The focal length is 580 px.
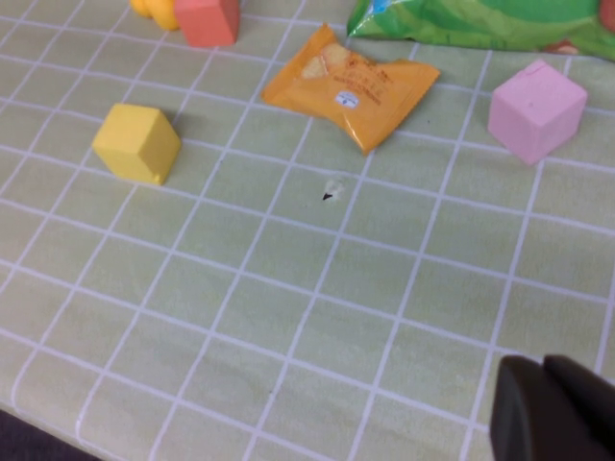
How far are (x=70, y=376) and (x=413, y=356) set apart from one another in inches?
7.56

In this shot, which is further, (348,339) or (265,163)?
(265,163)

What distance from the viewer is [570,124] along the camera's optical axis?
32.9 centimetres

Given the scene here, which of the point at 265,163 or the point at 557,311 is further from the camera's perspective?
the point at 265,163

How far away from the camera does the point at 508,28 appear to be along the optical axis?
1.171 ft

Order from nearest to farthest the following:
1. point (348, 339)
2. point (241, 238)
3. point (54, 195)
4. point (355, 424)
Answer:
point (355, 424) < point (348, 339) < point (241, 238) < point (54, 195)

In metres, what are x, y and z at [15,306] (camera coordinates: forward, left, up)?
(0.362, 0.178, -0.039)

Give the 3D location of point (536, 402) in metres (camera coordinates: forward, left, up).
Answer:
(0.095, -0.037, -0.026)

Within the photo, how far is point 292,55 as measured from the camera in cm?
41.9

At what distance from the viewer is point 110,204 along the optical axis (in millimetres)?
386

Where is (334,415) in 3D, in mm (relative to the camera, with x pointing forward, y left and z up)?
(295, -15, -87)

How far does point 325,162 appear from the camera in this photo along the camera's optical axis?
1.213 ft

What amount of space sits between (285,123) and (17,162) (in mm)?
196

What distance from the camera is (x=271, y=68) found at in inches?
16.42

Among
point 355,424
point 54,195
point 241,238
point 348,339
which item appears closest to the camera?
point 355,424

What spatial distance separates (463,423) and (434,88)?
0.21m

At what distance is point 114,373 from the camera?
0.33 metres

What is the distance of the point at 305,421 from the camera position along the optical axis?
296mm

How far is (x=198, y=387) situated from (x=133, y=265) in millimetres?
92

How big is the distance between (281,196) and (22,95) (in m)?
0.24

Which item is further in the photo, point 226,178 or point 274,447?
point 226,178

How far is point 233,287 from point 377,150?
0.407 feet

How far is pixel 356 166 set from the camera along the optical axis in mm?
364
